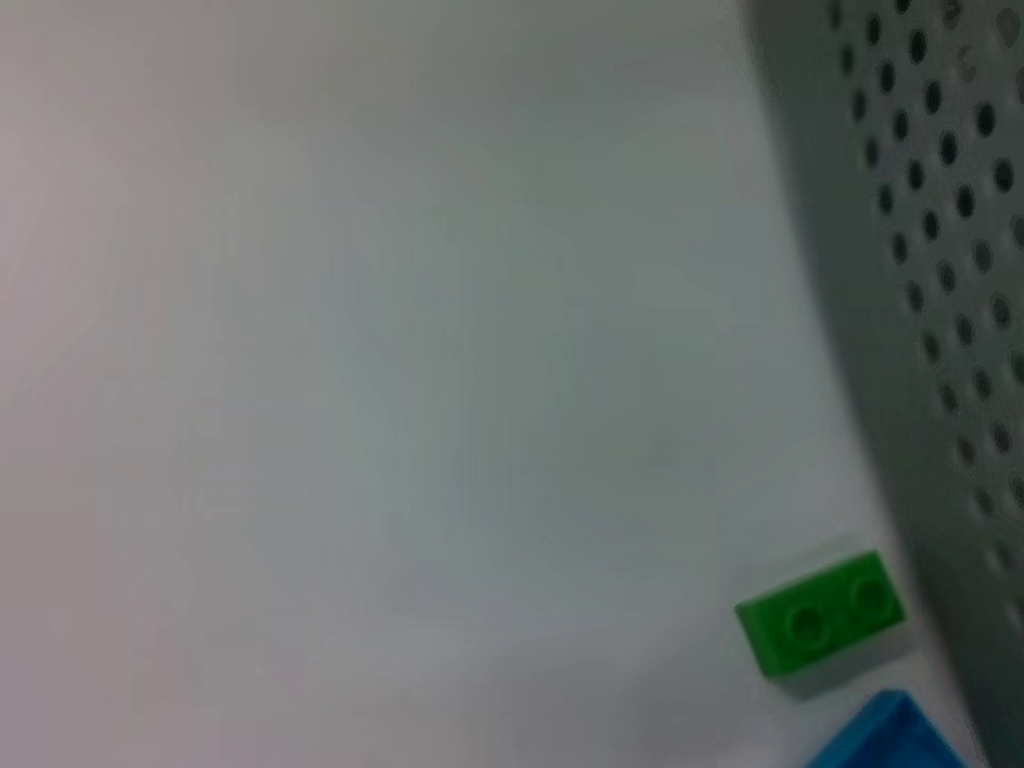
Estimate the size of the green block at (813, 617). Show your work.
Real span ≈ 3.3 cm
Edge pixels: (750, 645), (891, 584)
Span in the image = √((891 − 750)² + (645 − 584)²) = 154 px
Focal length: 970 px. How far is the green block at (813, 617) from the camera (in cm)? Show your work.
Distance = focal length × real span / span in the image = 970 × 3.3 / 154 = 20.8 cm
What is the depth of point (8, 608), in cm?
18.2
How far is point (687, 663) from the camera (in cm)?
20.5
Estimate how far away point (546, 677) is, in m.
0.20
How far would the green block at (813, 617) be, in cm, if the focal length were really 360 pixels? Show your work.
Distance = focal length × real span / span in the image = 360 × 3.3 / 154 = 7.7 cm
